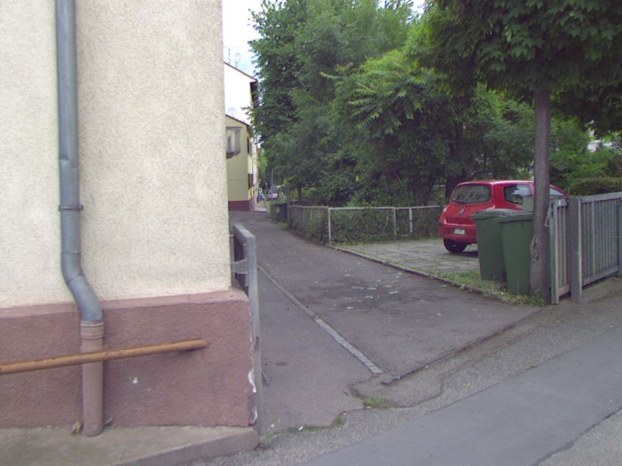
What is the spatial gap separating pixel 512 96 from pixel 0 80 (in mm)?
7122

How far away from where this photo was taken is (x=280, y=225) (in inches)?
1082

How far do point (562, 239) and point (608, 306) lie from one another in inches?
34.8

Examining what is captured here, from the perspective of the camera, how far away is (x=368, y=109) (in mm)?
18395

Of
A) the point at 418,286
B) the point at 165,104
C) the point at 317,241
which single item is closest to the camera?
the point at 165,104

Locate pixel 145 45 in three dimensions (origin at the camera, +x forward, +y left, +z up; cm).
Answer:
(326, 90, 98)

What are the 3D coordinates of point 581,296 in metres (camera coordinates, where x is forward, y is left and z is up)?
(7.57, -3.24, -0.73)

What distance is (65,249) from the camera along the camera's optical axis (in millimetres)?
3179

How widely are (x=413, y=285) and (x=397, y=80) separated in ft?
30.3

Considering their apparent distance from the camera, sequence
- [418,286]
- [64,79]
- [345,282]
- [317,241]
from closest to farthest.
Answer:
[64,79] < [418,286] < [345,282] < [317,241]

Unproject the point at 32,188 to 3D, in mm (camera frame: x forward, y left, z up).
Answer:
(3216, 1486, 229)

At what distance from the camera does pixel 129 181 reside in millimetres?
3328

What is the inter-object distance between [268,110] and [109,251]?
40301mm

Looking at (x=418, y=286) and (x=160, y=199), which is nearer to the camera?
(x=160, y=199)

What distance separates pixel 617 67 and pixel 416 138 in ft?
38.7

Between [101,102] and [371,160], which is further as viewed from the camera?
[371,160]

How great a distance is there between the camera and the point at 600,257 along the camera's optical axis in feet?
27.9

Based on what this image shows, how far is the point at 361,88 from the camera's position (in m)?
18.0

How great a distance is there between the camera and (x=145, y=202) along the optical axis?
336cm

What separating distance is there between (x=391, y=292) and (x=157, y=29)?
6206mm

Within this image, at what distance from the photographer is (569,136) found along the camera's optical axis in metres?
19.5

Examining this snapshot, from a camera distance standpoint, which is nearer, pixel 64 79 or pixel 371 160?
pixel 64 79

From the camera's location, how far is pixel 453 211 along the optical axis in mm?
12538
